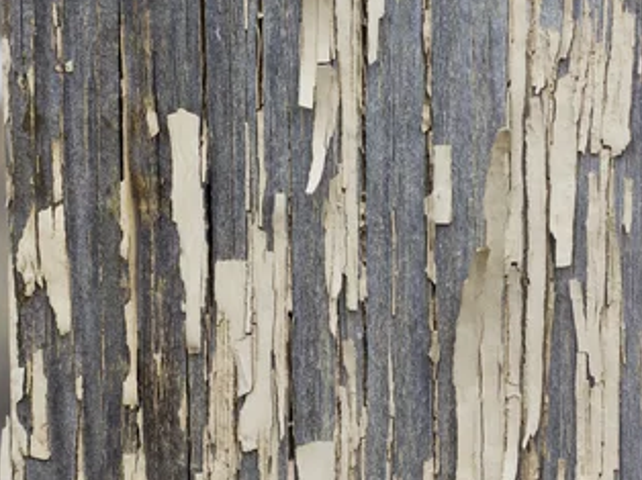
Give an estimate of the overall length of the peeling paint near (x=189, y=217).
I'd say 4 cm.
